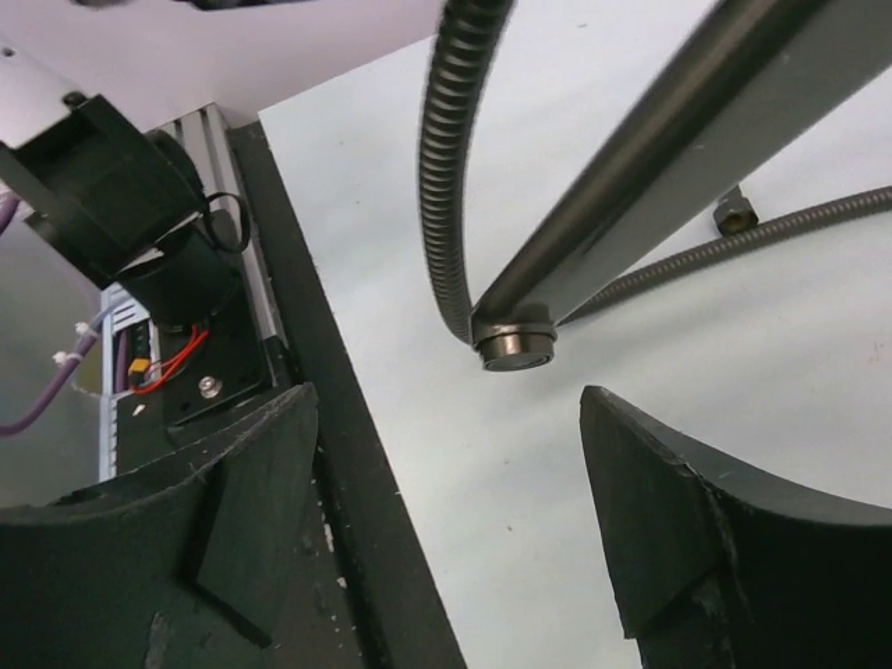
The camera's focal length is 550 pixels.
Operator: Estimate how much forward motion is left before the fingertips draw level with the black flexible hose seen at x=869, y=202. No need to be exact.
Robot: 18 cm
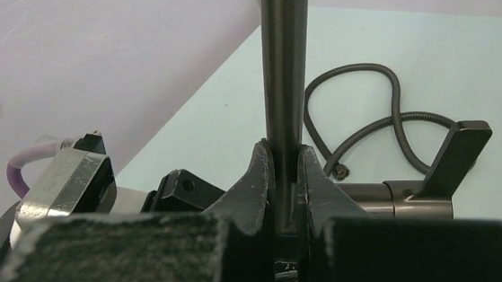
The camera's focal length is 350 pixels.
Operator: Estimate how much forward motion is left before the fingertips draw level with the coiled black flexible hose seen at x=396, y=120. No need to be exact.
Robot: 26 cm
